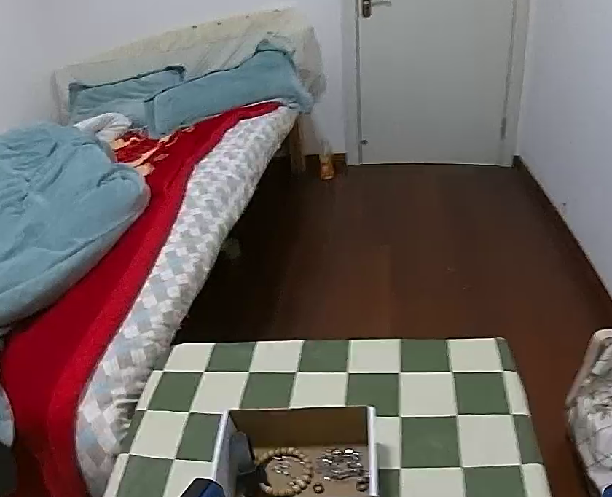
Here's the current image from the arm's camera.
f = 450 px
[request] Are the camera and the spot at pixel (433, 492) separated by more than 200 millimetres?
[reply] yes
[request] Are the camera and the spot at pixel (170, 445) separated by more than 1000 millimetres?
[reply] no
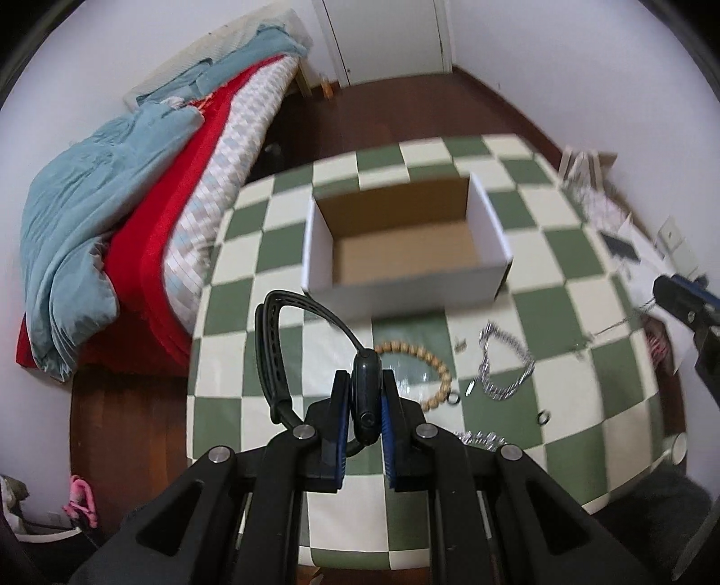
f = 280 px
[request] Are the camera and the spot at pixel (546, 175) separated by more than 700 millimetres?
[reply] no
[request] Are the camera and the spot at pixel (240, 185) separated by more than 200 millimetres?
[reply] yes
